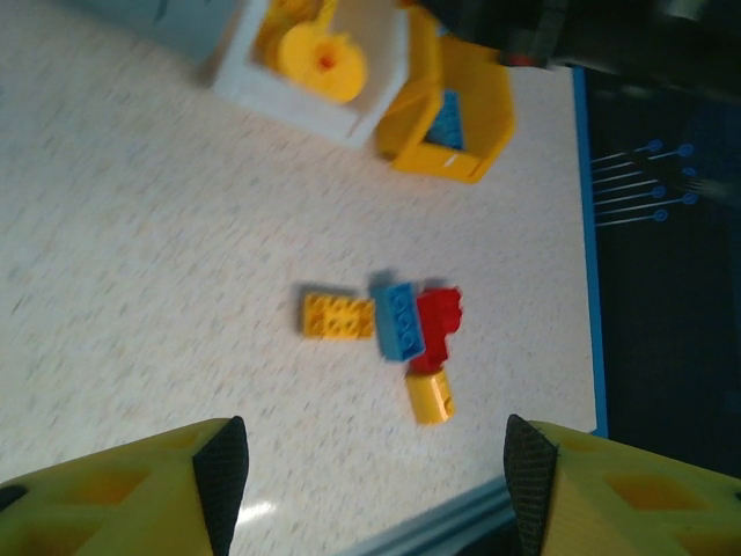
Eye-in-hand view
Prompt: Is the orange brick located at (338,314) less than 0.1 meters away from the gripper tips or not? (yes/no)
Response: No

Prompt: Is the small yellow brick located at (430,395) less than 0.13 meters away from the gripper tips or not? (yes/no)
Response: No

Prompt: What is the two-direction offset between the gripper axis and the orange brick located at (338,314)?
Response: 0.029 meters to the left, 0.105 meters down

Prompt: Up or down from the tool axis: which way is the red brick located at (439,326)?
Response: Down

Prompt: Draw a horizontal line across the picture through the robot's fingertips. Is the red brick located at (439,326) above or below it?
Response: Above

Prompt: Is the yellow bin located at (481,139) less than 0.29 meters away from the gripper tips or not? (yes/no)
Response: No

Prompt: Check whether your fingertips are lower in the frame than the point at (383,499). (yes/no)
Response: No

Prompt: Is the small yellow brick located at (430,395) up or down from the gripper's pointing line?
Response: Down

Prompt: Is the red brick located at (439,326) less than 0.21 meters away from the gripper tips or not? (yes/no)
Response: No

